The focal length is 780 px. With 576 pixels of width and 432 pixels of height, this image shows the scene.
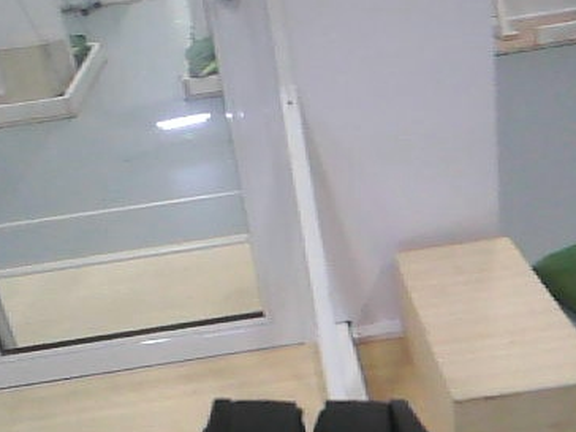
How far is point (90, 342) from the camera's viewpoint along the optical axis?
66.80 inches

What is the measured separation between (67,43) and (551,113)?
195.2cm

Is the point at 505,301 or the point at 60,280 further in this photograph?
the point at 60,280

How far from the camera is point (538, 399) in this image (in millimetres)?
1152

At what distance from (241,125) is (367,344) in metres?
0.543

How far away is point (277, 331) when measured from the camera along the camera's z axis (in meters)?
1.691

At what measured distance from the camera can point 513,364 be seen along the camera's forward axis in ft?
3.947

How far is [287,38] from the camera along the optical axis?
57.31 inches

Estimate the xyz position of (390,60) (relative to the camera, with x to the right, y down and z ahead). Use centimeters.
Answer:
(19.1, -28.9, 147.2)

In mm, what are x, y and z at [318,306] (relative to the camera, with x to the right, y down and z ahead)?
(56, 163, 1398)

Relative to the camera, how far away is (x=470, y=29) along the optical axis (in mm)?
1455

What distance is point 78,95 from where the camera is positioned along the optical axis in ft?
4.885

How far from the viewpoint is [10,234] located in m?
1.607

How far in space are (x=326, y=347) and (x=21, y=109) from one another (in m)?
0.726

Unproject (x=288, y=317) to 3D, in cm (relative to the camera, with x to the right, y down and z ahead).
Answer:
(0.2, 21.9, 167.7)

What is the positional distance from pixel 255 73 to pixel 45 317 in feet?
2.303

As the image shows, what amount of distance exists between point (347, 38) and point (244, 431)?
139.4 cm

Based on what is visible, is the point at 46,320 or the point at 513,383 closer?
the point at 513,383

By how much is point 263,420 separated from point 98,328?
5.441 ft

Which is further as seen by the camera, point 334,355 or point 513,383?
point 334,355

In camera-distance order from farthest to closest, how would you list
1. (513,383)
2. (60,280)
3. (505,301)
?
(60,280) > (505,301) > (513,383)

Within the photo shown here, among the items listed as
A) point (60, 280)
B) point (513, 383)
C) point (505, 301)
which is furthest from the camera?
point (60, 280)

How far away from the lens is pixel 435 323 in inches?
52.68
